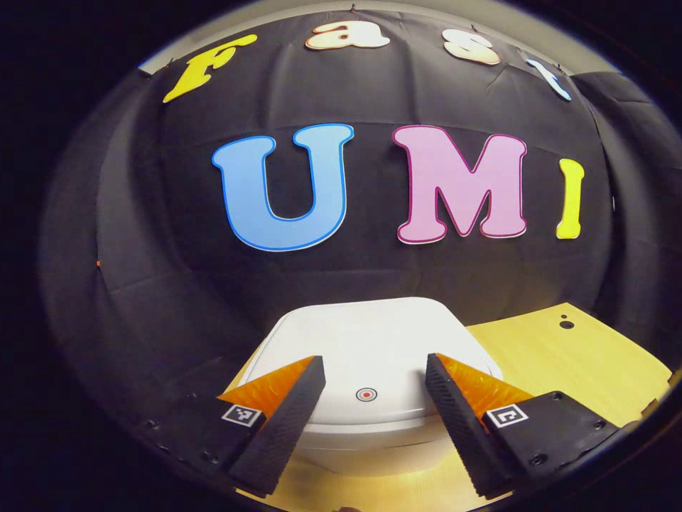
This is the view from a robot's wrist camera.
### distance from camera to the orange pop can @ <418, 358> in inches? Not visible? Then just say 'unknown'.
unknown

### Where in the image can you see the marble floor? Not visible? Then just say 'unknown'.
unknown

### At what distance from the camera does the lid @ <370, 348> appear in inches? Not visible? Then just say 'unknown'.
7.6 inches

